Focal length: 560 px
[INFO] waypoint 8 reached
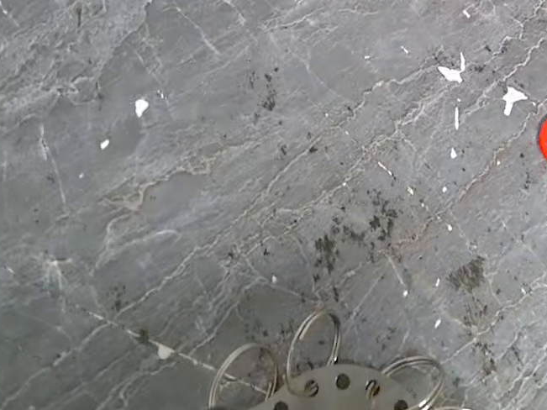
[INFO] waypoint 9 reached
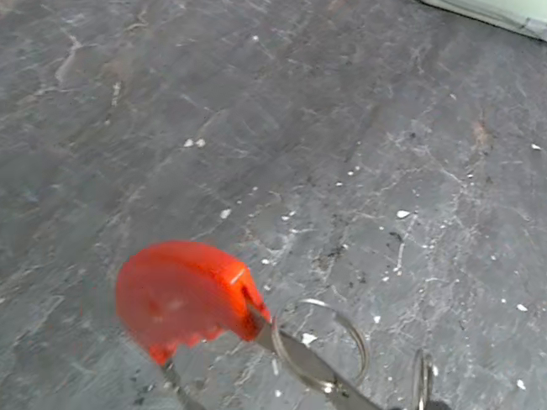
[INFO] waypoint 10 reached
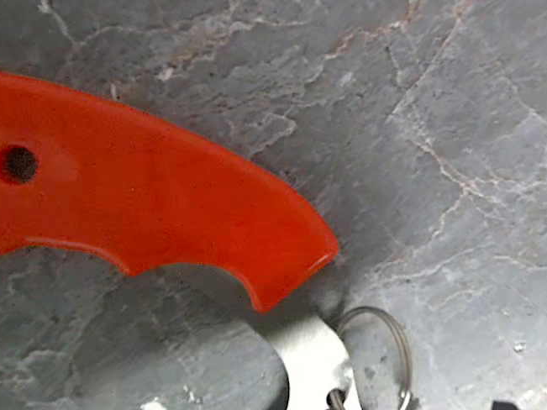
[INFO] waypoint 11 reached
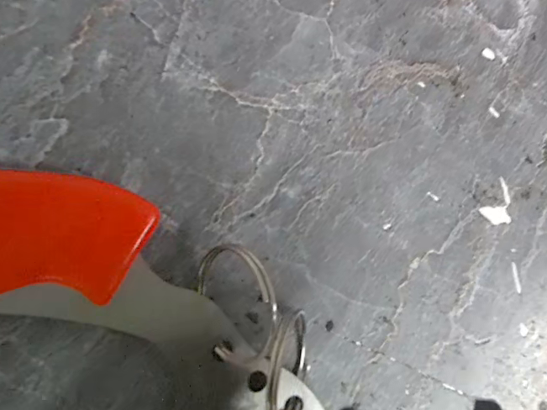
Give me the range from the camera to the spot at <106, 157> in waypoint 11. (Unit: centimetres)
13.2 cm
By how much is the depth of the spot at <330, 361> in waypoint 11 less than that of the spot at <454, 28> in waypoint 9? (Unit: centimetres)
38.1 cm
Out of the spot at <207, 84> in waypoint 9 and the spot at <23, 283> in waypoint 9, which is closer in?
The spot at <23, 283> in waypoint 9
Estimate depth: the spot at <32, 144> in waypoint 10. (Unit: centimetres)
11.5 cm
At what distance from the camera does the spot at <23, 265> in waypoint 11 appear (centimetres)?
12.4 cm
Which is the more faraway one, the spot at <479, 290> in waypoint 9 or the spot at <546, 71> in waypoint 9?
The spot at <546, 71> in waypoint 9
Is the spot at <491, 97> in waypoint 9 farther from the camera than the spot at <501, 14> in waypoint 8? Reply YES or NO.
YES
